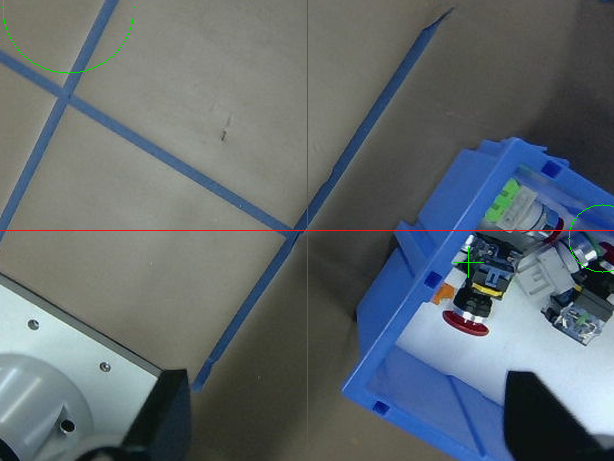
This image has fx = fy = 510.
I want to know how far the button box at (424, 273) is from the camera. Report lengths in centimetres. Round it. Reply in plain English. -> Its depth is about 33 cm.
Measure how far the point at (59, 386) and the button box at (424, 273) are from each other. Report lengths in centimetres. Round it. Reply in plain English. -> They're about 36 cm apart.
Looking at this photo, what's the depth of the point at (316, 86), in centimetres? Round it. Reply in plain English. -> I'd say 43 cm.
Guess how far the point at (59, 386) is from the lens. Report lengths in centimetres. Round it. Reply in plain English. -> 48 cm or so.
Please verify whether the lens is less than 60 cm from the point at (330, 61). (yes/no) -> yes
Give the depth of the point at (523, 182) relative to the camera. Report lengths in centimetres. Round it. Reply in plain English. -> It's 39 cm away.
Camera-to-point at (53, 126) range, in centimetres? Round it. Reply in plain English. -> Approximately 45 cm.
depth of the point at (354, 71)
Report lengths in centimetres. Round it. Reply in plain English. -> Its depth is about 43 cm.
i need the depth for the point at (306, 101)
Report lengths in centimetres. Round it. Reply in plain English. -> Maybe 44 cm.
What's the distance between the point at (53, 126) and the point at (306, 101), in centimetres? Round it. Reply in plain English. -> Around 23 cm, point to point.
